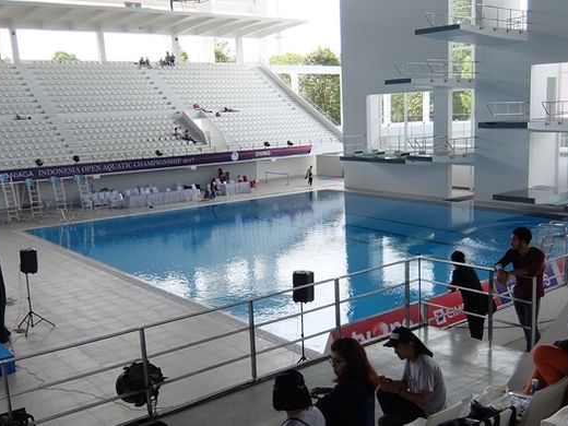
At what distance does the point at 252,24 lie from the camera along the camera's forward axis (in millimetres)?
34204

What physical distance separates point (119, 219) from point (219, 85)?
1395cm

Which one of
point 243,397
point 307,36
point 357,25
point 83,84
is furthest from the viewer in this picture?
point 307,36

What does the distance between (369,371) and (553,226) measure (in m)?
9.52

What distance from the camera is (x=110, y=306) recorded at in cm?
1132

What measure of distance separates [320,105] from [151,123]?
28.4 meters

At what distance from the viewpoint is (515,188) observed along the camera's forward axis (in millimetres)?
19963

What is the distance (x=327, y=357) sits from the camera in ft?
19.1

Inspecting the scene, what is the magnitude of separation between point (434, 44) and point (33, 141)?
15.7 meters

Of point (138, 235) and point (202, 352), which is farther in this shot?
point (138, 235)

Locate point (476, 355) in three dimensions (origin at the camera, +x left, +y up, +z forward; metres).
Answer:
(-1.78, -1.31, 5.61)

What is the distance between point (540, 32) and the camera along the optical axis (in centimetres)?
1819

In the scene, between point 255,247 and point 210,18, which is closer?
point 255,247

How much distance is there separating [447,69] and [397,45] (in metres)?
2.66

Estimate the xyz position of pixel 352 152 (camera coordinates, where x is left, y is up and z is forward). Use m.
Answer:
(-2.77, 2.46, 24.93)

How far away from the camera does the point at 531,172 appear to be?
1954cm

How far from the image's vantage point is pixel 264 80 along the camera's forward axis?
35271mm

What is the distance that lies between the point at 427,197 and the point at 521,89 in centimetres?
541

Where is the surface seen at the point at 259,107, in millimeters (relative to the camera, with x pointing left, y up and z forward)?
(1280, 5536, 32496)

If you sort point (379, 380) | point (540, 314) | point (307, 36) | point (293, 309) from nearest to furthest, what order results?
point (379, 380)
point (540, 314)
point (293, 309)
point (307, 36)

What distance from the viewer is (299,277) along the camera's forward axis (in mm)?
7823

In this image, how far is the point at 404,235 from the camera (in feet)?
54.9

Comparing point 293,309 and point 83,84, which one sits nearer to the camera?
point 293,309
